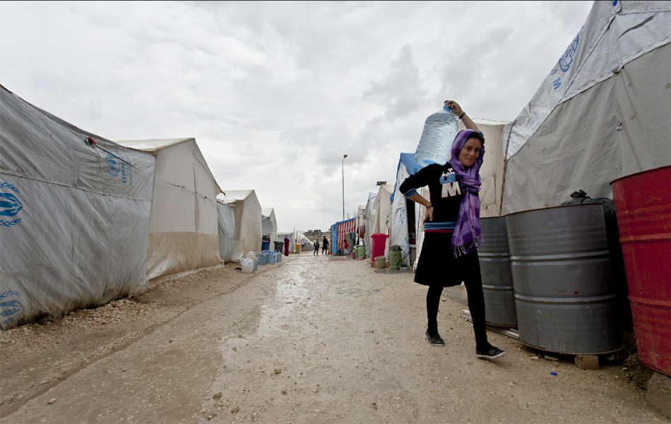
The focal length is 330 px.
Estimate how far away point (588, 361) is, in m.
2.125
